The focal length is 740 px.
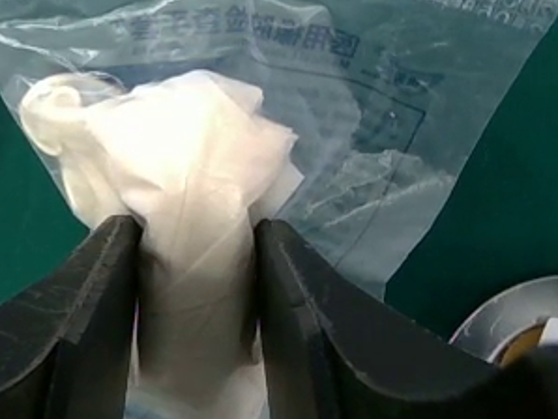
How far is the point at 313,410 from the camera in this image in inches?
3.40

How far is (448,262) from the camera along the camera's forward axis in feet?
0.72

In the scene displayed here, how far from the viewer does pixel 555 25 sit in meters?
0.21

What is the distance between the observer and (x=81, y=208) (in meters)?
0.14

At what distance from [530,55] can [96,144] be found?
13.5 centimetres

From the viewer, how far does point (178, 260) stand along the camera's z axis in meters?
0.14

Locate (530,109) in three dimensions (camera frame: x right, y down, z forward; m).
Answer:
(0.071, -0.029, 0.217)

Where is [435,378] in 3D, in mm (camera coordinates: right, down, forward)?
(14, 16, 73)

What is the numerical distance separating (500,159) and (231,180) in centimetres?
10.7

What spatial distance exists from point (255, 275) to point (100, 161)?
37 millimetres

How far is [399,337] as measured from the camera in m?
0.09

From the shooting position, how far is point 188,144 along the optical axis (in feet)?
0.45

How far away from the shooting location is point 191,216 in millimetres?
136

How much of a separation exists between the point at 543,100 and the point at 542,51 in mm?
14

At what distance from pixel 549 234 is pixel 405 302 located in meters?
0.04

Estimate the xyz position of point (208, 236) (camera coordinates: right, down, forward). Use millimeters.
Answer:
(-13, 5, 136)

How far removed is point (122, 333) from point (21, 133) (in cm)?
12.2

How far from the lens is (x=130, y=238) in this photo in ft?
0.43
